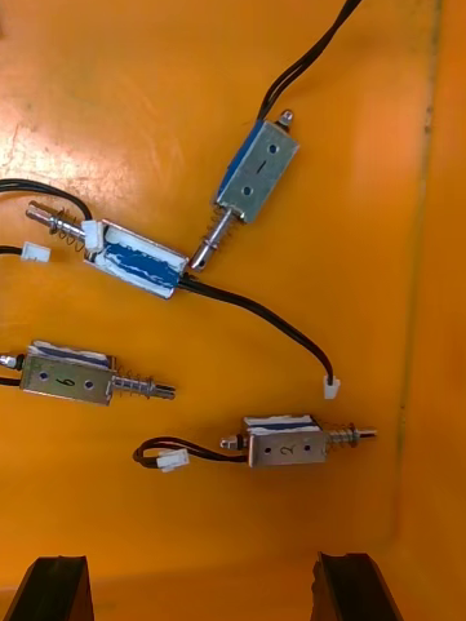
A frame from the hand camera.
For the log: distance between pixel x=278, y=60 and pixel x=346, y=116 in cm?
Straight line: 3.0 cm.
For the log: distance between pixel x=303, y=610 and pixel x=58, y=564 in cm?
Straight line: 12.9 cm.
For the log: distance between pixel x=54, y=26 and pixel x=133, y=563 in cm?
Straight line: 19.5 cm.
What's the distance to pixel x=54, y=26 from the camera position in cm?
It's roughly 15.5 cm from the lens.
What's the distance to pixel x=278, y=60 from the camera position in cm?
Estimated at 17.0 cm.
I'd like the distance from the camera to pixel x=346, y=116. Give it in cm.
It's 17.9 cm away.
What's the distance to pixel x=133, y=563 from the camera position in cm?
Its depth is about 19.8 cm.
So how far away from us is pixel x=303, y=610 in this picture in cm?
Pixel x=303, y=610 sits about 18.8 cm away.
